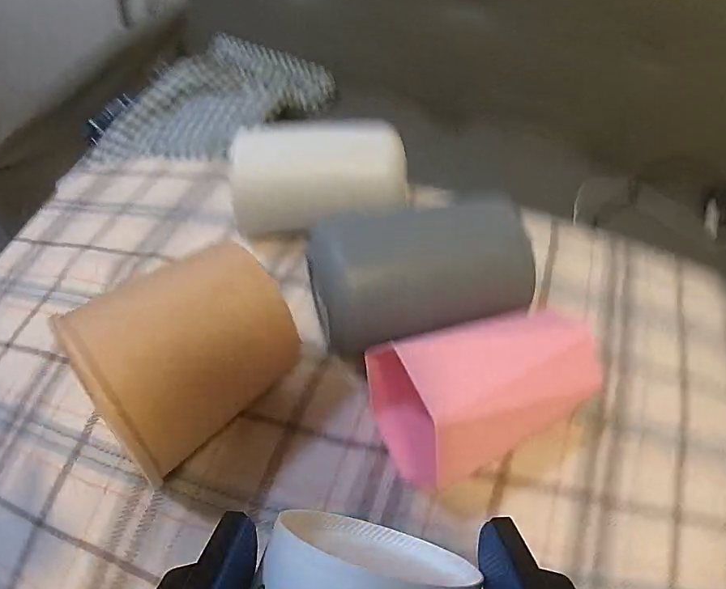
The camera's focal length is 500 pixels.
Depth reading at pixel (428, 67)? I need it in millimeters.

About 848 millimeters

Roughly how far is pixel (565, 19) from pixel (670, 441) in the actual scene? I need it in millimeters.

About 742 millimeters

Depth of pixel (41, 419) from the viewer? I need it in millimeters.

About 236 millimeters

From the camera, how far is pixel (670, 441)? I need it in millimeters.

About 236 millimeters

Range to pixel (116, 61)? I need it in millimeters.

About 834 millimeters

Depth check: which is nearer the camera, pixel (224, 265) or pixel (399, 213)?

Pixel (224, 265)

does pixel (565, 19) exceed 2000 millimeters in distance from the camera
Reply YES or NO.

NO

